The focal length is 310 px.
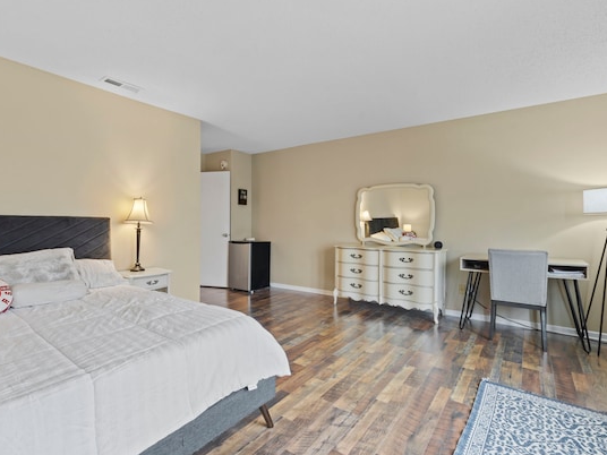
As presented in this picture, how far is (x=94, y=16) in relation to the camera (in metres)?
1.98

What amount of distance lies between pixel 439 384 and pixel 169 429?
187cm

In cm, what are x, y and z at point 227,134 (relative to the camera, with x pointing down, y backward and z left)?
(-139, -458, 114)

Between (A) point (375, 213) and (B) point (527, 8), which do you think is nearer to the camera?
(B) point (527, 8)

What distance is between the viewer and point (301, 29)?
214cm

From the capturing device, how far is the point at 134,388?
117 centimetres

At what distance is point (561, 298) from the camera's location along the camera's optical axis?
11.2 ft

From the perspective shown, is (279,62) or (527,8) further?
(279,62)

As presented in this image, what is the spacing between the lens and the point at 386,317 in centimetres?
391

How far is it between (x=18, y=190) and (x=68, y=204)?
367mm

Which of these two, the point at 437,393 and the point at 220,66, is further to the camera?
the point at 220,66

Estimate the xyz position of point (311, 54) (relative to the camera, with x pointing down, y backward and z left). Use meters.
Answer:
(-1.37, -2.46, -0.06)

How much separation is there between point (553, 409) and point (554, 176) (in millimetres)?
2509

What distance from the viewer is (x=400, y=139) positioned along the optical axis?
4405 mm

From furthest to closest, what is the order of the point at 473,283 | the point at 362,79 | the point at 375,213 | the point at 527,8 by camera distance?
the point at 375,213
the point at 473,283
the point at 362,79
the point at 527,8

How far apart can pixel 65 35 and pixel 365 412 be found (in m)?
3.28

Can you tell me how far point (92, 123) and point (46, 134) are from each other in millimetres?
403

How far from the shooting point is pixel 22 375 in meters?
1.07

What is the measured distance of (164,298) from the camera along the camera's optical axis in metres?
2.19

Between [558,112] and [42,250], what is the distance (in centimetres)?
518

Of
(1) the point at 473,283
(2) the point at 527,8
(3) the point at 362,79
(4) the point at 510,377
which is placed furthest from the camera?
(1) the point at 473,283

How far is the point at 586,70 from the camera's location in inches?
107

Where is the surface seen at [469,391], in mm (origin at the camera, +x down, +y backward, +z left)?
(1129, -2202, -1141)
